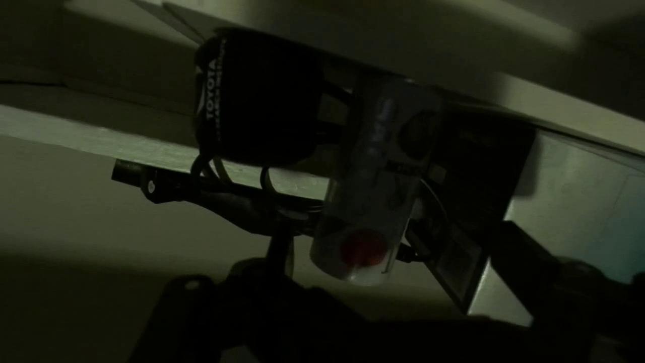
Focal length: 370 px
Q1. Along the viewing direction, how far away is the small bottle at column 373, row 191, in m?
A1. 0.152 meters

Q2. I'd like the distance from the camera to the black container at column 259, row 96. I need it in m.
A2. 0.134 meters

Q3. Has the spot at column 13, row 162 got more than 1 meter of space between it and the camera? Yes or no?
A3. No

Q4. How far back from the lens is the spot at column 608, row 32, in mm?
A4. 535 millimeters

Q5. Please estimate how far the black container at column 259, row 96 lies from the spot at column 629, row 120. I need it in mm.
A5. 168 millimeters

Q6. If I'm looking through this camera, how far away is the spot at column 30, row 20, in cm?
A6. 35.7 centimeters

